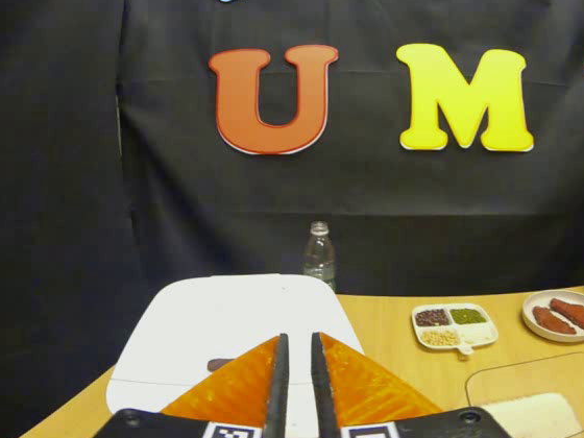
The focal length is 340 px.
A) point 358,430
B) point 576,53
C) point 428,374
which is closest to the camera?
point 358,430

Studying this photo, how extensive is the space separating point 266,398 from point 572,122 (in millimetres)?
870

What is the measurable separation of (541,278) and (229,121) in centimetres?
91.5

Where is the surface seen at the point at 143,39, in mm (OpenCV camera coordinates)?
(-393, -508, 674)

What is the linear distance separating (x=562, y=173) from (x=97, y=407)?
1.042 m

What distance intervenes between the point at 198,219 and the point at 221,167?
15.7 cm

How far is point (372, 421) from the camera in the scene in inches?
2.95

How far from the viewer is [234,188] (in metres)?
0.758

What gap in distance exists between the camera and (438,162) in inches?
26.78

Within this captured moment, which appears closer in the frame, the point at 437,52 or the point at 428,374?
the point at 428,374

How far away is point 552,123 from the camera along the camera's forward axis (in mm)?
572

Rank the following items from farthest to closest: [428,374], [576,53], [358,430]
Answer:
1. [576,53]
2. [428,374]
3. [358,430]

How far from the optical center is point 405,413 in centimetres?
7.7

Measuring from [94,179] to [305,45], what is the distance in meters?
0.609

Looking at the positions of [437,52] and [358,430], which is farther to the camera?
[437,52]

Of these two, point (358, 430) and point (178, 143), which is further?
point (178, 143)

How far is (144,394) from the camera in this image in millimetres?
209

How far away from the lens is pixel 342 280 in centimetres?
78.0

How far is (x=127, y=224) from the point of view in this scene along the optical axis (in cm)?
77.9

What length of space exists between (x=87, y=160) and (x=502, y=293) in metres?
1.084

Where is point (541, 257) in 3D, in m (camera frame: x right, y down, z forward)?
(0.625, 0.126, 0.665)

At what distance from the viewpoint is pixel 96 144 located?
26.59 inches

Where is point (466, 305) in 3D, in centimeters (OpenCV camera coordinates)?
(33.2, 19.6, 56.1)
